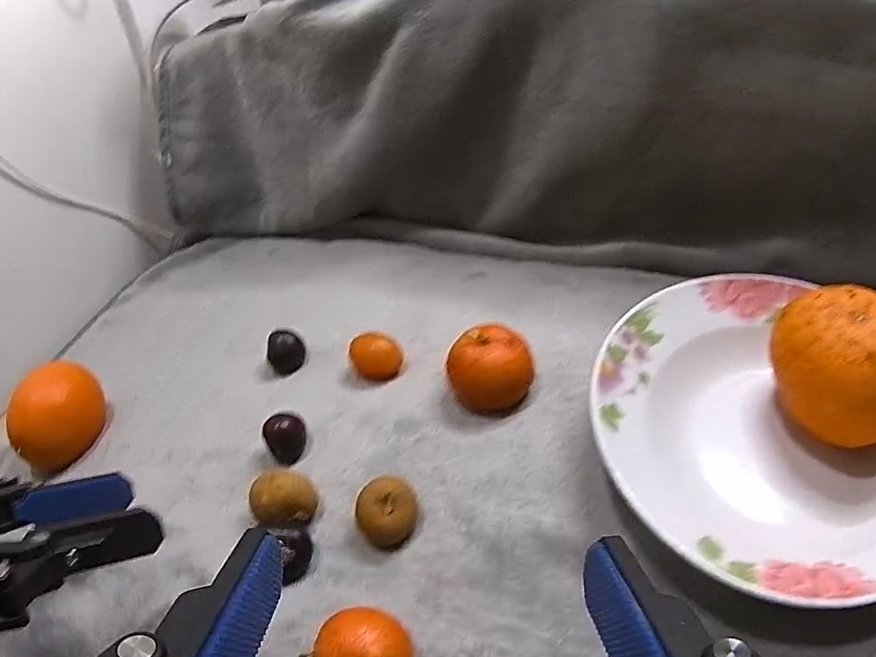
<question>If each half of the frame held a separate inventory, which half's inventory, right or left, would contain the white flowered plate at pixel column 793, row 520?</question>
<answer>right</answer>
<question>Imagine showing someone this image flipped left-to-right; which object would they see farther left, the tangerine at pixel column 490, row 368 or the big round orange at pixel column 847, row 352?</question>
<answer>the big round orange</answer>
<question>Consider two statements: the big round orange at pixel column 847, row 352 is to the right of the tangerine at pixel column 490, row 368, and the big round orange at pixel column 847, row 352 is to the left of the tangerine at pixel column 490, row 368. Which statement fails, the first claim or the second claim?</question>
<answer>the second claim</answer>
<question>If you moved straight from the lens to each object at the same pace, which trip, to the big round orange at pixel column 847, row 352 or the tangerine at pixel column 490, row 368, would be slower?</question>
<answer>the tangerine</answer>
